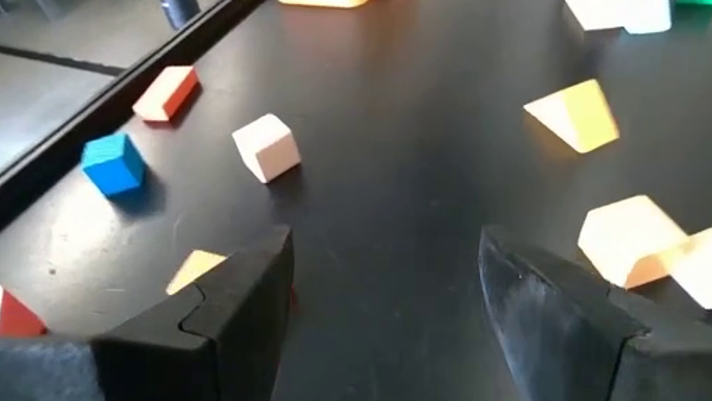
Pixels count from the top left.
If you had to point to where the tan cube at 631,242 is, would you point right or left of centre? right
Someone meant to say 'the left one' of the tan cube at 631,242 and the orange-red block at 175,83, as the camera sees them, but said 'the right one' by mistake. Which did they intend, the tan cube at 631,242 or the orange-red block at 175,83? the orange-red block
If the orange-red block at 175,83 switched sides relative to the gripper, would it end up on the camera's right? yes
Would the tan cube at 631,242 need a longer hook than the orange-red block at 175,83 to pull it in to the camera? no
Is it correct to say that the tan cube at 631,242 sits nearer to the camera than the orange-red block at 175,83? yes
